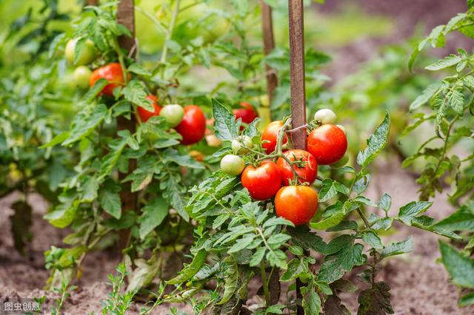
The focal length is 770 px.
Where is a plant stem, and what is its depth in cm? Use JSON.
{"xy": [264, 283], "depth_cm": 116.2}
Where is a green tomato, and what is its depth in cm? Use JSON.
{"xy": [84, 53], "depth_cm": 141.0}
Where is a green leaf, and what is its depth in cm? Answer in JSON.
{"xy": [375, 143], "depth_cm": 115.1}
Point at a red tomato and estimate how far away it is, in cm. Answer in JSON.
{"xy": [296, 203], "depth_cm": 110.9}
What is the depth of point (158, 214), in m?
1.350
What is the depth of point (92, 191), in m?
1.382
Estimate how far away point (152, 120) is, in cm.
134.0
